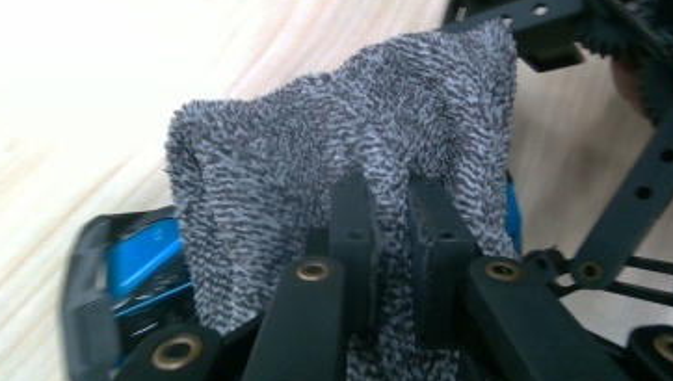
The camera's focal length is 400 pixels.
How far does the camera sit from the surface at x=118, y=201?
The depth is 17.0 centimeters.
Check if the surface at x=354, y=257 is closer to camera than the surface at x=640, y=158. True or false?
true
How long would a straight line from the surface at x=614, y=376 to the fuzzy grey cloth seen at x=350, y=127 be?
That's roughly 7.1 centimeters.
